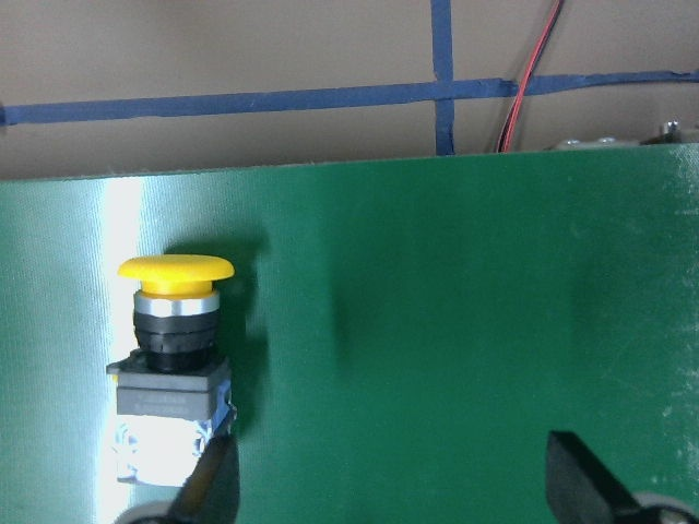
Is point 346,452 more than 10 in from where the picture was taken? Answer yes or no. no
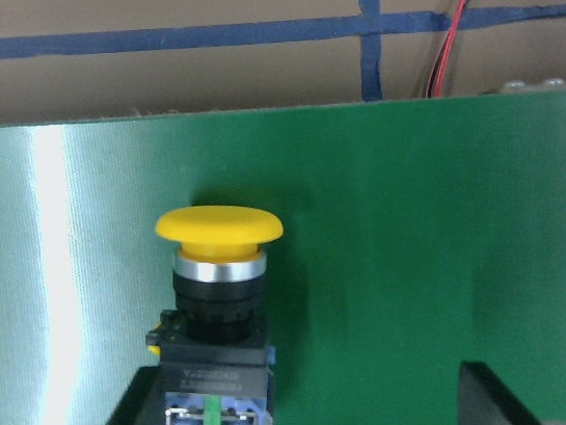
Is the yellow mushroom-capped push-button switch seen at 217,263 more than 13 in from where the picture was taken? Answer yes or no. no
